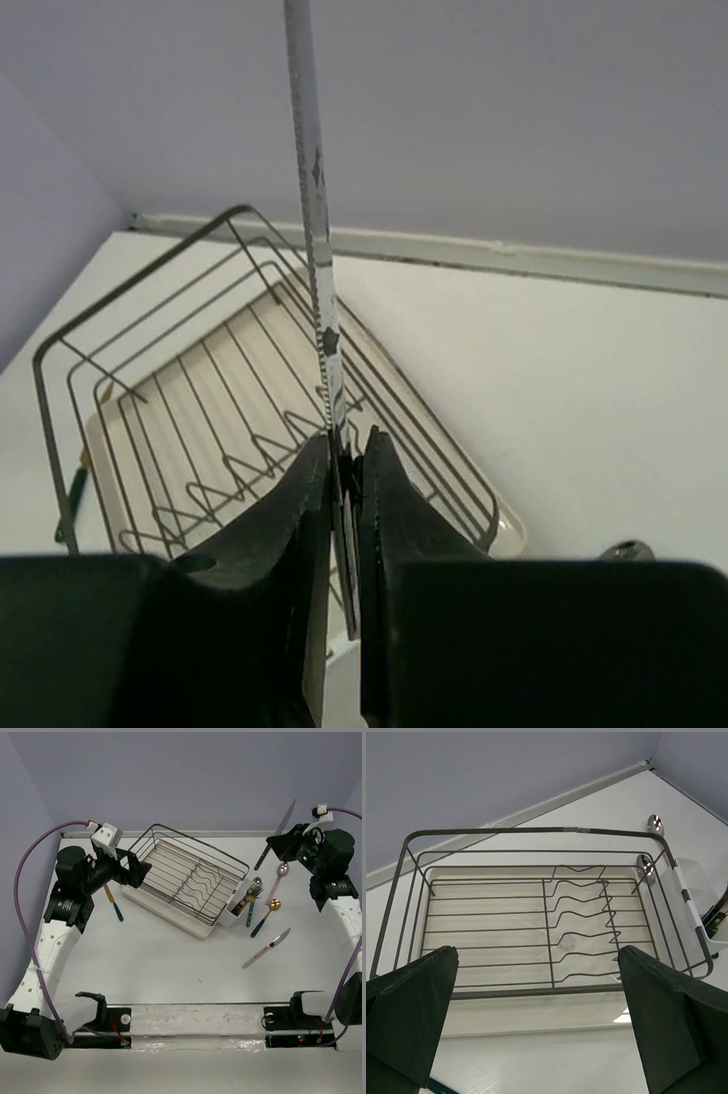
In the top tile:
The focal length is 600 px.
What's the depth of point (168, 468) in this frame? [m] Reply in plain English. Point (168, 468) lies at roughly 0.562 m from the camera.
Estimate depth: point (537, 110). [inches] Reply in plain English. Point (537, 110) sits 18.2 in from the camera.
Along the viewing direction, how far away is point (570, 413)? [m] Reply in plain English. In this image, the depth of point (570, 413) is roughly 0.478 m.
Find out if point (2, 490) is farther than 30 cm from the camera Yes.
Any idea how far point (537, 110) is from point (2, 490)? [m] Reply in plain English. The distance from point (537, 110) to point (2, 490) is 0.675 m.
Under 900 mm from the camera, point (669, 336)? Yes.
